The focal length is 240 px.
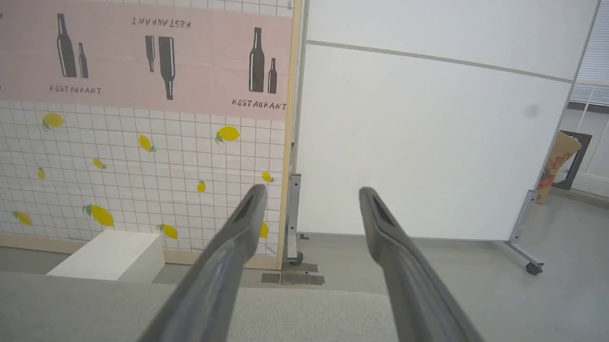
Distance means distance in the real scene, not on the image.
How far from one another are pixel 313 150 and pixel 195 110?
477mm

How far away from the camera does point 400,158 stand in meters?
1.020

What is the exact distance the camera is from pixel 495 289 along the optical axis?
90.6 centimetres

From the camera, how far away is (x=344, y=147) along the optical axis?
100.2 centimetres

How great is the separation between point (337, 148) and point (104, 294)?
843 millimetres

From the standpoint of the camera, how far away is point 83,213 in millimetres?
861

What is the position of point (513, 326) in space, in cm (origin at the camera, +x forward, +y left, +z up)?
(74.9, -70.8, -53.3)

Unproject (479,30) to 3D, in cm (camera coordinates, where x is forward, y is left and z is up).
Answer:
(85.8, -66.4, 52.7)

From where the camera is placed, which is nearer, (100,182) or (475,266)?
(100,182)

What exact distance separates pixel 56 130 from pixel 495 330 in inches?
63.68

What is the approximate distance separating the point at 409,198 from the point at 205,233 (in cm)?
89.9

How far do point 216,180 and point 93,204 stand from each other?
1.611ft

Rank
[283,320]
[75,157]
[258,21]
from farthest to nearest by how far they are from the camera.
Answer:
[75,157]
[258,21]
[283,320]

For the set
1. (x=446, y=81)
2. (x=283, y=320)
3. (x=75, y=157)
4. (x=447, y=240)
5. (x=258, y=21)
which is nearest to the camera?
(x=283, y=320)

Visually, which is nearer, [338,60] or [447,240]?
[338,60]

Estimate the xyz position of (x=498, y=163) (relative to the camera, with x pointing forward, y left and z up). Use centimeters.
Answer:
(103.3, -87.8, 2.5)

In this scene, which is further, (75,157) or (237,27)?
(75,157)

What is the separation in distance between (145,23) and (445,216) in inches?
55.06

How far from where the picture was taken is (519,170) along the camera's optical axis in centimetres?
104.5

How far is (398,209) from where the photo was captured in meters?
1.096

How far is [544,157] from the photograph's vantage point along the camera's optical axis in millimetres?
1016

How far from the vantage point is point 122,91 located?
28.81 inches

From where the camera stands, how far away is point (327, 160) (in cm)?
102.0
